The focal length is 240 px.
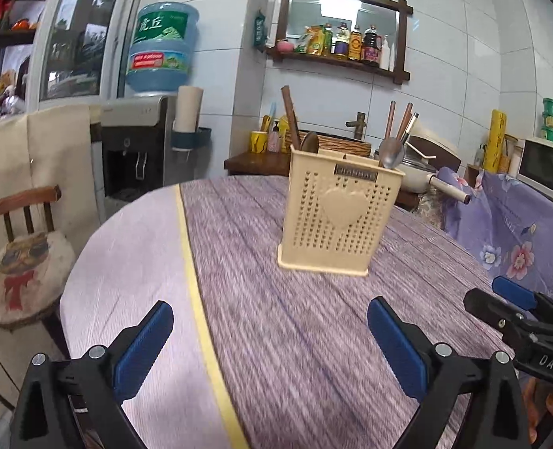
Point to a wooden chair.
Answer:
[24, 243]

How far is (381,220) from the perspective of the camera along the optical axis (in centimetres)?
28.6

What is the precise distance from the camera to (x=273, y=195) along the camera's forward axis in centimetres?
58.2

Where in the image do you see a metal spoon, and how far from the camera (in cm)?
(390, 152), 29.1 cm

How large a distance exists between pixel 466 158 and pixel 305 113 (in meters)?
1.00

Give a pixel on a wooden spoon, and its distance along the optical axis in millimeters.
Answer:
(310, 142), 280 millimeters

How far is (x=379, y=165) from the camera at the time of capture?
313mm

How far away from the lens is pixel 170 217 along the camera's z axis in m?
0.40

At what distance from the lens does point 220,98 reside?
879mm

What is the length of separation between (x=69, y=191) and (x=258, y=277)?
849mm

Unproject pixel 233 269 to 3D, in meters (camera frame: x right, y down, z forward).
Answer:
(-0.055, 0.057, 0.301)

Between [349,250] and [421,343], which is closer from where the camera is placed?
[421,343]

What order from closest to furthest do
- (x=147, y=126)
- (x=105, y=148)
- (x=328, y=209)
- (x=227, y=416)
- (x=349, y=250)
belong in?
1. (x=227, y=416)
2. (x=328, y=209)
3. (x=349, y=250)
4. (x=147, y=126)
5. (x=105, y=148)

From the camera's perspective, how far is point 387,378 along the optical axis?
173 millimetres

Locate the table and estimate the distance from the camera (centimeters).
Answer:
(269, 313), 24.0 centimeters

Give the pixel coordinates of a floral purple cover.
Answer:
[513,227]

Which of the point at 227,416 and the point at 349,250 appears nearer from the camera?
the point at 227,416

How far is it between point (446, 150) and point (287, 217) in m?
1.05

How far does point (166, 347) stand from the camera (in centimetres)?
17.9

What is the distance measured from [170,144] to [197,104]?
171 millimetres

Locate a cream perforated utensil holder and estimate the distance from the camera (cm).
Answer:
[337,213], 28.2 cm

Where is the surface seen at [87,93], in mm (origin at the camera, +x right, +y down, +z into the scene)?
(-755, -538, 643)

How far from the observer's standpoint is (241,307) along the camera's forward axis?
0.794 ft
